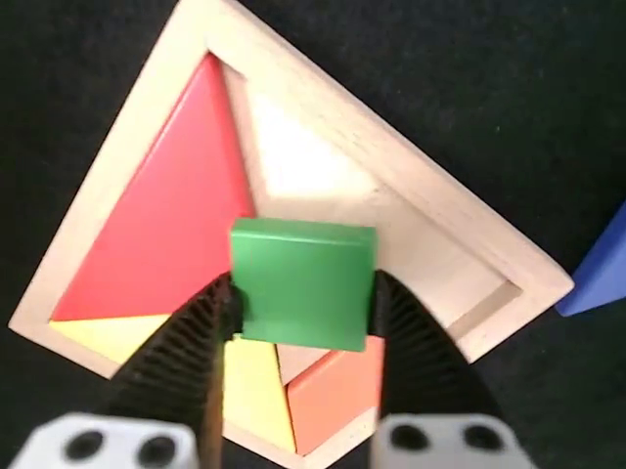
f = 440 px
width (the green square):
38 millimeters
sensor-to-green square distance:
119 millimeters
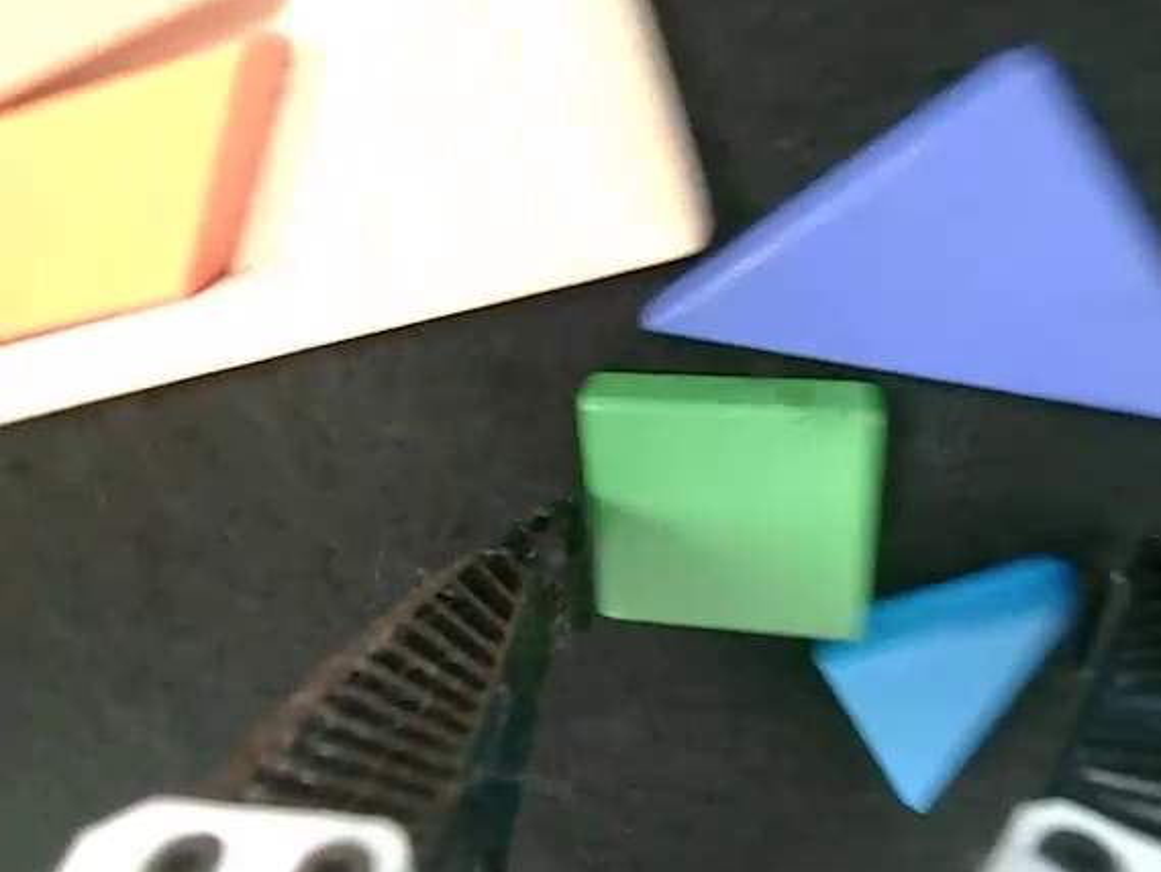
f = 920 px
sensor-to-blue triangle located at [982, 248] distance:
104 millimeters
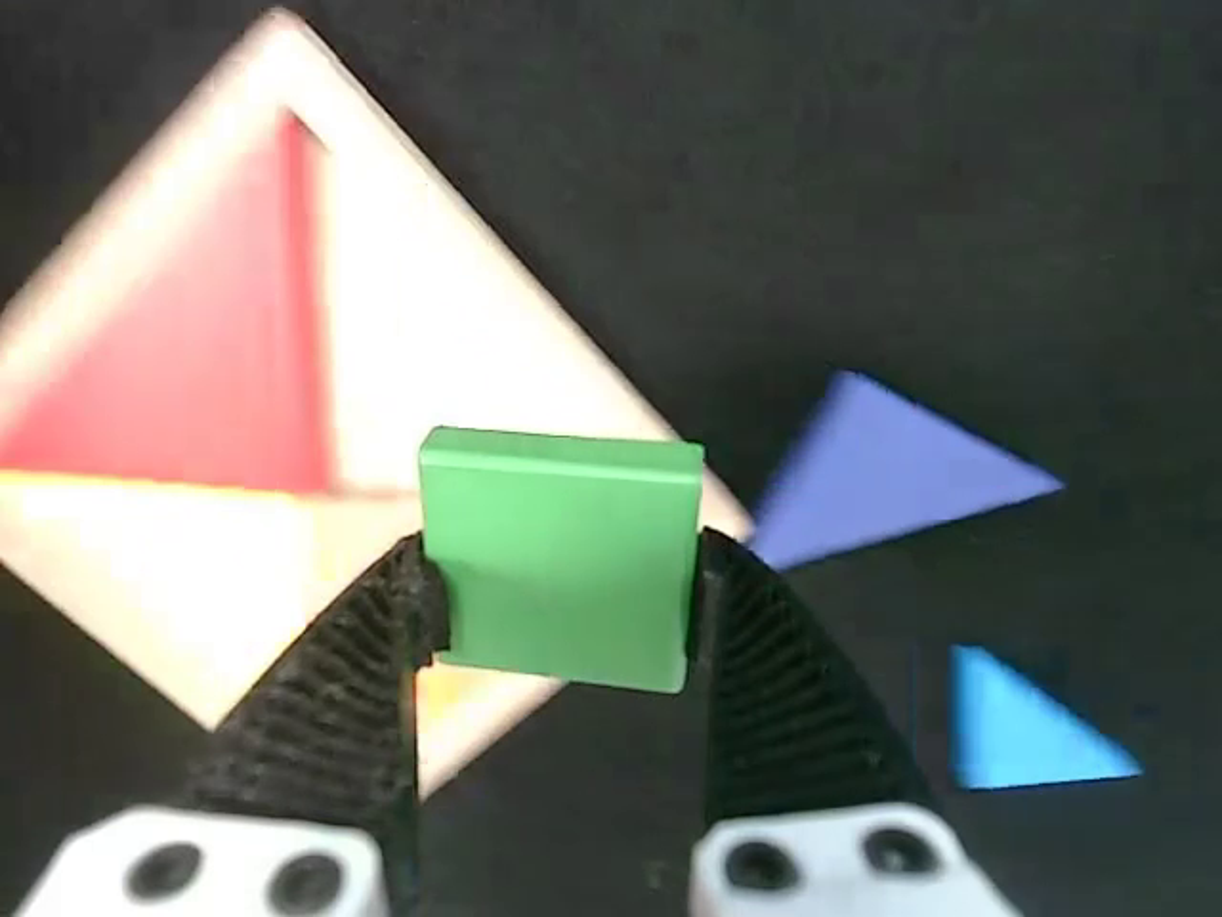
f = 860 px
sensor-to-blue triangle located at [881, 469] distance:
178 millimeters
